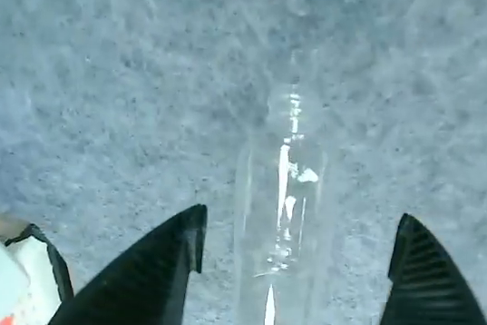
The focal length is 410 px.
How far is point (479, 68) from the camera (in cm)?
15.2
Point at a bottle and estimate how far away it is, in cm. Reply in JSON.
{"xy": [281, 238], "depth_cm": 19.9}
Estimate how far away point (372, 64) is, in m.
0.157
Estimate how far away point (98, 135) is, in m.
0.188
